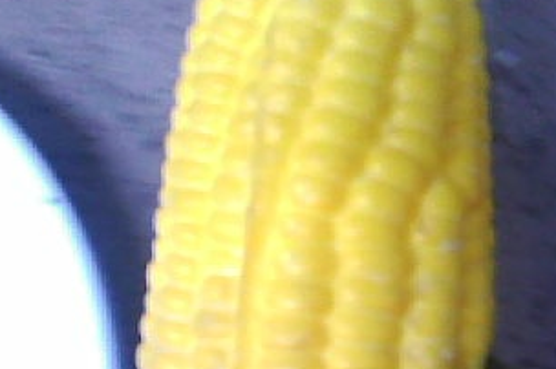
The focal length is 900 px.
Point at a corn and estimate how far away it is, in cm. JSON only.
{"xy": [319, 313], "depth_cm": 10.1}
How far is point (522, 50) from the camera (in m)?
0.192
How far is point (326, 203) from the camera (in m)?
0.103
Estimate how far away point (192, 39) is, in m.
0.123
